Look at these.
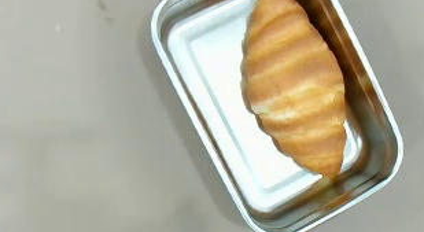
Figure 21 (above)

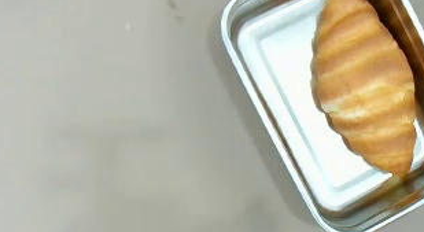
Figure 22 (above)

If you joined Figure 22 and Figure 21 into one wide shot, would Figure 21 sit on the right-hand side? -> yes
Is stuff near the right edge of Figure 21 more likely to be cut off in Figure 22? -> yes
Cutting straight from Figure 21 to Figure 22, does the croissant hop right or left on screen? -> right
